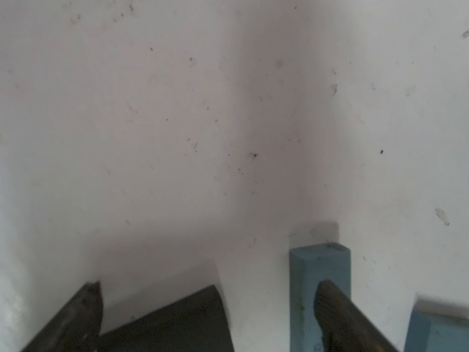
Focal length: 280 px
gripper needs to close in on the black rectangular eraser at (166,340) — up or down in the frame?
Down.
Which way along the image's horizontal axis does the blue eraser at (318,272) need to go to meet the black rectangular eraser at (166,340)? Reply with left or right.
Left.
On the screen, which way vertically is the blue eraser at (318,272) from the black rectangular eraser at (166,340)? Up or down?
Up.
